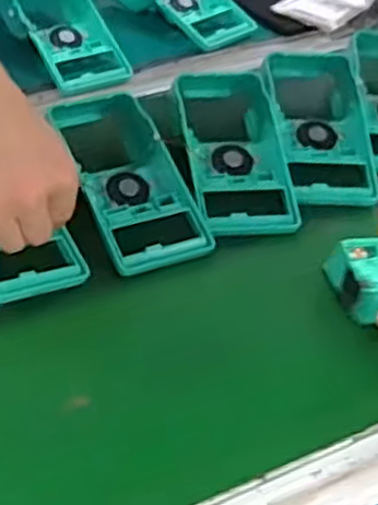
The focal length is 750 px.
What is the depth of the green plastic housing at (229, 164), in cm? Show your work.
Edge pixels: (212, 73), (256, 235)
Real span ≈ 14.3 cm
Apparent span = √((256 − 212)² + (235 − 73)²) = 168 px
Depth = focal length × real span / apparent span = 750 × 14.3 / 168 = 63.8 cm
